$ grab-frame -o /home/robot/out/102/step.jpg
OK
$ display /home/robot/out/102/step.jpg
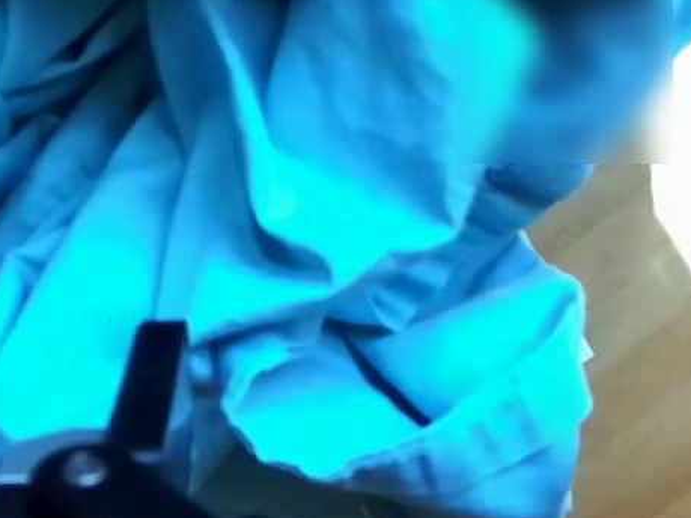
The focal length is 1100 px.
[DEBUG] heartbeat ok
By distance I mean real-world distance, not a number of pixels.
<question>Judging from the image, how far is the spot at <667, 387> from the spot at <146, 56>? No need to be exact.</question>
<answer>The distance separating the spot at <667, 387> and the spot at <146, 56> is roughly 0.26 m.</answer>
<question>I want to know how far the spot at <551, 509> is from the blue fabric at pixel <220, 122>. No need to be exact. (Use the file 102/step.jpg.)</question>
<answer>distance from the spot at <551, 509> to the blue fabric at pixel <220, 122> is roughly 0.09 m</answer>
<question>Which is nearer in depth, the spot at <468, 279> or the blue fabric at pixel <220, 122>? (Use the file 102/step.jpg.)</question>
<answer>From the camera's viewpoint, the closer of the spot at <468, 279> and the blue fabric at pixel <220, 122> is the blue fabric at pixel <220, 122>.</answer>
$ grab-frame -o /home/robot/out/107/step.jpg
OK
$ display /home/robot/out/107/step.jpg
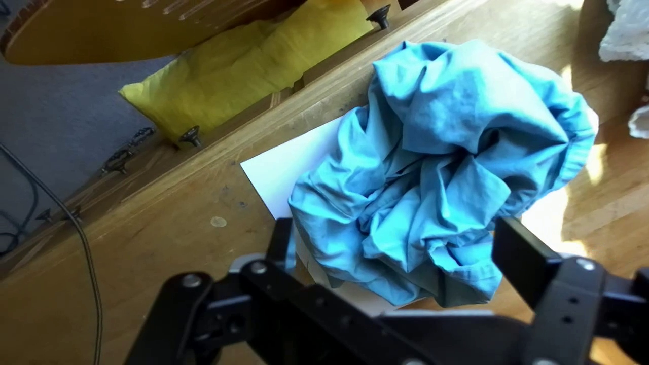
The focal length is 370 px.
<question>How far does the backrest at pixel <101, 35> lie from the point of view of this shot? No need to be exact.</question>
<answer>The estimated depth of the backrest at pixel <101, 35> from the camera is 0.37 m.</answer>
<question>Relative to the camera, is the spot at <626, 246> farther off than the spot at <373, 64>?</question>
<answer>Yep.</answer>
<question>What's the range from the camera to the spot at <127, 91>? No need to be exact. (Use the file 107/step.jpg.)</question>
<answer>Measured from the camera, the spot at <127, 91> is 0.65 m away.</answer>
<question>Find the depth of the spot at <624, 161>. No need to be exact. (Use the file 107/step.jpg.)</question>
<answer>From the lens, the spot at <624, 161> is about 0.42 m away.</answer>
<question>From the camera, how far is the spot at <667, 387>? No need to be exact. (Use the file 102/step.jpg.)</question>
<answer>The estimated depth of the spot at <667, 387> from the camera is 0.41 m.</answer>
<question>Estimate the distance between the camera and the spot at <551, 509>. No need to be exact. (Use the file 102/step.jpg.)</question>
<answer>The spot at <551, 509> sits 0.21 m from the camera.</answer>
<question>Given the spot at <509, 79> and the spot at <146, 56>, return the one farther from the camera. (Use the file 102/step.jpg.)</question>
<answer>Of the spot at <509, 79> and the spot at <146, 56>, the one sitting further away is the spot at <146, 56>.</answer>
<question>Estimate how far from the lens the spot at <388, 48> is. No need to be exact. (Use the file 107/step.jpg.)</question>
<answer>Looking through the camera, the spot at <388, 48> is about 0.35 m away.</answer>
